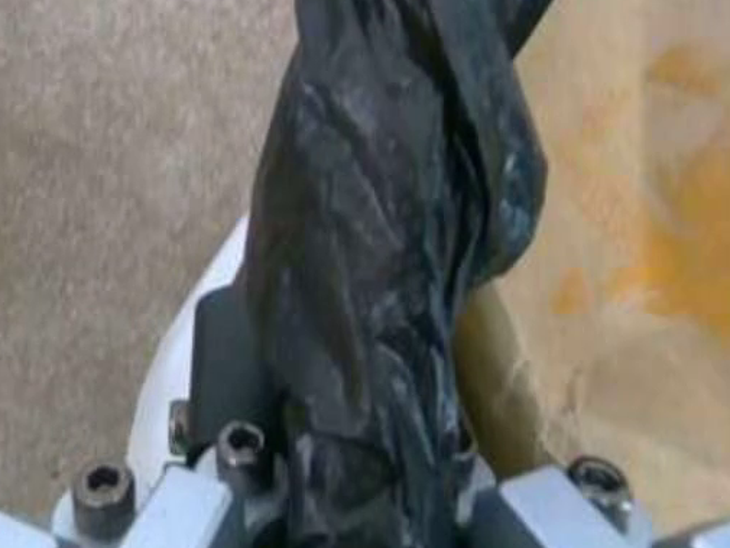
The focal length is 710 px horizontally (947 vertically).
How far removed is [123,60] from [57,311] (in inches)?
5.36

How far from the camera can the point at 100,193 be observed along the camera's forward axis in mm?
414

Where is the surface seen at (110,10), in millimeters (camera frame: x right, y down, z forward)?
(-166, -130, 441)

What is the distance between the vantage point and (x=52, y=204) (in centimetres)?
39.2

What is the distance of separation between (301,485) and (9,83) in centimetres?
37.9

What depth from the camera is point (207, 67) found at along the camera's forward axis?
0.484 metres

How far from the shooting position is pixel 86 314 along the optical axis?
0.395m

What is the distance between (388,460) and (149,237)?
374 millimetres

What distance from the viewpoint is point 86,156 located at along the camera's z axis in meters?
0.412

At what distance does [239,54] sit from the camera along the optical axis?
19.87 inches

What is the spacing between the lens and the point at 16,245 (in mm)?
374

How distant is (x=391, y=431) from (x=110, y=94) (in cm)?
39.4

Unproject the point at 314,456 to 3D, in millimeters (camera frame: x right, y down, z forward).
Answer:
(-6, 16, 85)

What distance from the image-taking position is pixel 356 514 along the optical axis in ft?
0.275

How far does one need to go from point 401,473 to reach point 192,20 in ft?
1.453

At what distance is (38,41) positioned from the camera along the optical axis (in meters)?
0.404

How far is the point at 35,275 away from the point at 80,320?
0.032 m

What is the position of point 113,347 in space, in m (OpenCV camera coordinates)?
(-0.150, 0.033, 0.403)
